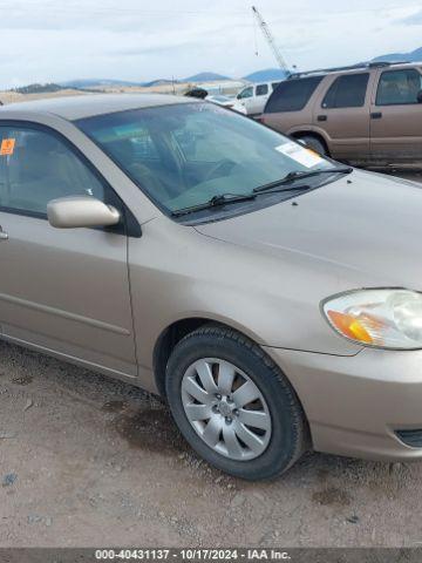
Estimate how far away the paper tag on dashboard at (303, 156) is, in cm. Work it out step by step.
Edge pixels: (274, 148), (325, 161)
Real size ≈ 32.1 cm
Apparent size = √((325 − 274)² + (161 − 148)²) = 53 px
Focal length ≈ 630 px
Distance = focal length × real size ÷ apparent size = 630 × 32.1 ÷ 53 = 381.6 cm
